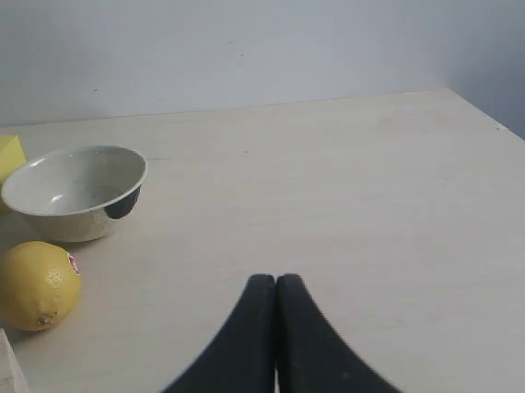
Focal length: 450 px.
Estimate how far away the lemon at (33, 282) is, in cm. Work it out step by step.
True span ~ 6.4 cm
Edges: (20, 244), (50, 328)
Apparent span = sqrt((50 - 20)**2 + (328 - 244)**2) = 89 px
Depth = focal length * true span / apparent span = 450 * 6.4 / 89 = 32.4 cm
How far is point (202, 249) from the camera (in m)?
0.41
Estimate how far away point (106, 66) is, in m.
0.63
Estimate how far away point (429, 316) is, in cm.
34.6
